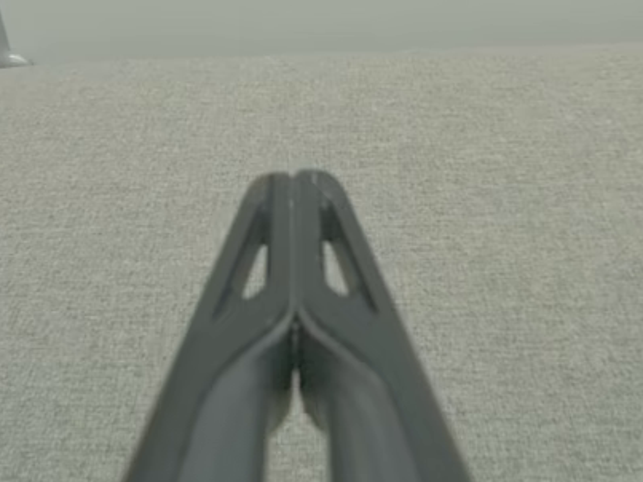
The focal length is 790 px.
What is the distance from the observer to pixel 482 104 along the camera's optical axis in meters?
0.405

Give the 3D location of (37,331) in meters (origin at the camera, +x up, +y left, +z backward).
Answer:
(-0.034, 0.108, -0.296)

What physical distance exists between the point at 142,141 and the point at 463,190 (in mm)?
162

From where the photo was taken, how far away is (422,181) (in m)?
0.352

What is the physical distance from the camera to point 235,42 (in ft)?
2.392

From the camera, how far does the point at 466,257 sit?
314mm

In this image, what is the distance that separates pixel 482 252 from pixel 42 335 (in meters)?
0.173

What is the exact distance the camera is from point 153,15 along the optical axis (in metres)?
0.715

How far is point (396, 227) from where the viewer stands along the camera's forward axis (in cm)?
32.8

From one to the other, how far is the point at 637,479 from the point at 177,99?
29.3 cm

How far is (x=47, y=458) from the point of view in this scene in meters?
0.255

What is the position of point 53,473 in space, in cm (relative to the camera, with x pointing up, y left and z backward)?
(-7.3, 8.5, -25.2)

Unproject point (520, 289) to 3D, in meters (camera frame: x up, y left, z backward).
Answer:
(-0.017, -0.074, -0.300)

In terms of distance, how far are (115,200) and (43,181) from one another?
0.142 ft

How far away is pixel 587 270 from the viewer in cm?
30.7

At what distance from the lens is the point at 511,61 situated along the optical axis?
17.98 inches
